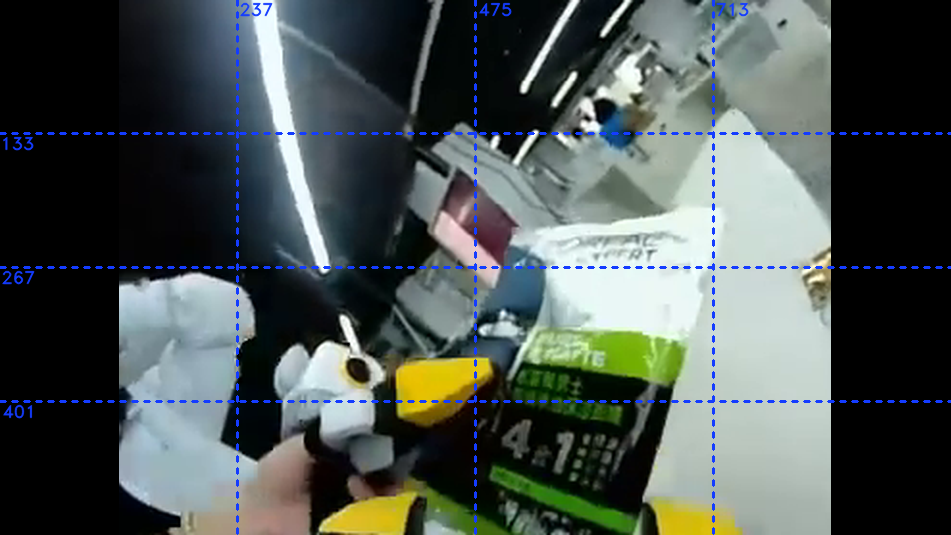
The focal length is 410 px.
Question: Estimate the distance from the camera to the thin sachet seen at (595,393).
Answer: 0.134 m.

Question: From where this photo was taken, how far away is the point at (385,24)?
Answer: 2.818 m.

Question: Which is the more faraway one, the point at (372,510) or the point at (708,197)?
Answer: The point at (708,197).

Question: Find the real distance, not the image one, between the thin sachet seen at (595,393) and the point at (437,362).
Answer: 0.081 m.

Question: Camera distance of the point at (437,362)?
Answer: 0.189 m.

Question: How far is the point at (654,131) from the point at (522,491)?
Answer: 2.894 m.

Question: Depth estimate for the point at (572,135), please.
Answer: 5.446 m.

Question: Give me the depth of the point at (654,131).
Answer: 2.540 m.

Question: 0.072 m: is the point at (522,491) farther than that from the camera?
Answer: Yes.

